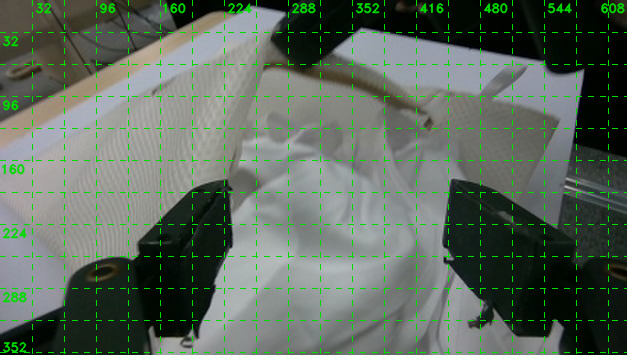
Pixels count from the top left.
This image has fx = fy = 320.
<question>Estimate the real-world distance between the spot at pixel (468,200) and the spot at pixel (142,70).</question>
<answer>46.0 cm.</answer>
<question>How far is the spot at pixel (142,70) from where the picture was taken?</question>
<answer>42.7 cm.</answer>
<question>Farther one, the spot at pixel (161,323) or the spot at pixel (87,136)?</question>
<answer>The spot at pixel (87,136).</answer>
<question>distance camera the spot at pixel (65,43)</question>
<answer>126.4 cm.</answer>
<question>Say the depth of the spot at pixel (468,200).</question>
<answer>8.8 cm.</answer>
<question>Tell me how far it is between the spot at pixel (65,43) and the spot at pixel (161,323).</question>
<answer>162.8 cm.</answer>
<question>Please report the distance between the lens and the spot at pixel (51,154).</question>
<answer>31.9 cm.</answer>
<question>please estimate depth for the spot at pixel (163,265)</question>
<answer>6.6 cm.</answer>
